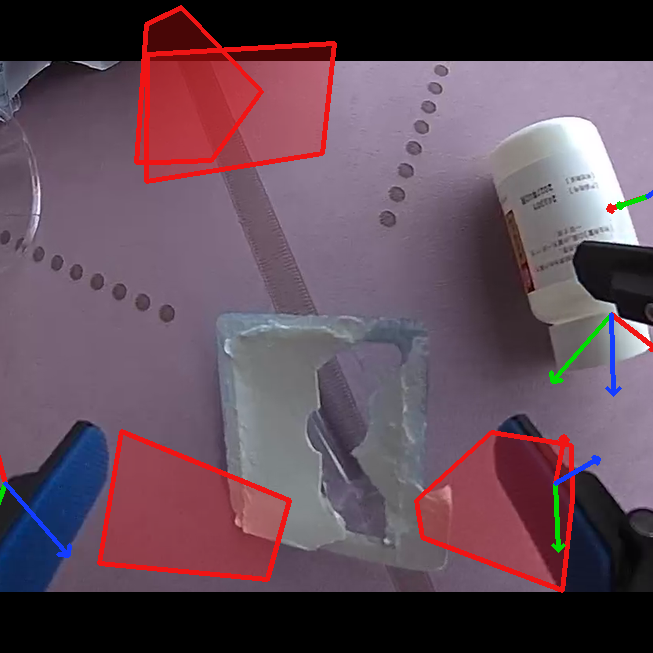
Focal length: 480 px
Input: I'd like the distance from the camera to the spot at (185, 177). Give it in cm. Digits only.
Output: 16.6
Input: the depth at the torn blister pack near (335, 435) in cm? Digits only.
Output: 15.7
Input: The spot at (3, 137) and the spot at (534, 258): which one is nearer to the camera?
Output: spot at (534, 258)
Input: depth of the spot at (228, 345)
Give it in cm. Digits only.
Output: 15.9
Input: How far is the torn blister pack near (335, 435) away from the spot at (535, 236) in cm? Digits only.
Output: 9.0
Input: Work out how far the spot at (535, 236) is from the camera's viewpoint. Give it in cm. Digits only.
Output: 13.7
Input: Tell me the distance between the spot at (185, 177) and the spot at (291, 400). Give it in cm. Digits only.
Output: 8.9
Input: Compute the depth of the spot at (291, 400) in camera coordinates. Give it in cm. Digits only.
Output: 15.8
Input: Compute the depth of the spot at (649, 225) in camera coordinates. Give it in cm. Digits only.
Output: 16.7
